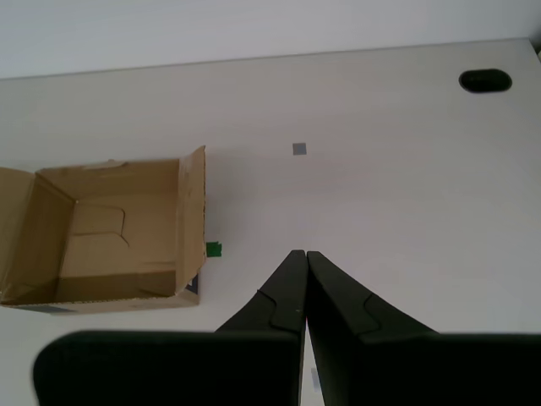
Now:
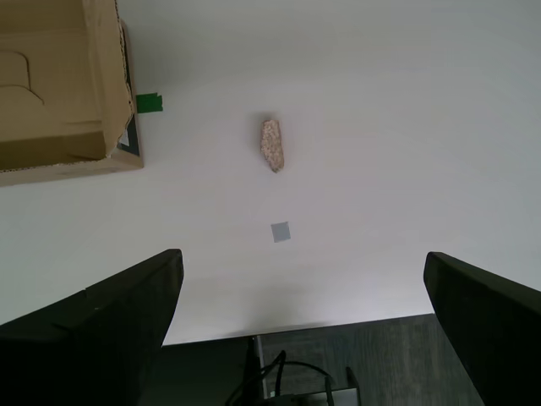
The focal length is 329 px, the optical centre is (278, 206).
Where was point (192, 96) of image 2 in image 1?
[247, 244]
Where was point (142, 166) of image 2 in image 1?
[198, 303]
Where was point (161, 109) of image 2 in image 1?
[219, 255]
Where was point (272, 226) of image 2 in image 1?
[313, 370]
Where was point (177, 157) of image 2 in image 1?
[230, 297]
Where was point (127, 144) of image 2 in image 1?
[190, 284]
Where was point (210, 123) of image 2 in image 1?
[260, 267]
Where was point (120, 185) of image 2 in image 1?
[176, 319]
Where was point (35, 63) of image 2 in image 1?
[130, 216]
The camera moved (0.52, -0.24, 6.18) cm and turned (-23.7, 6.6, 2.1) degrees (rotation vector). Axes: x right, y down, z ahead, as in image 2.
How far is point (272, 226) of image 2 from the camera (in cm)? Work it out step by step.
Same point in image 1: (313, 370)
Lens distortion: small
Corrected for the turn = (313, 370) rotated by (23.7, -6.6, -2.1) degrees = (276, 221)
Disparity in y = 221 − 226 = -5 px, too small to triangulate
Depth ≈ 45.7 cm
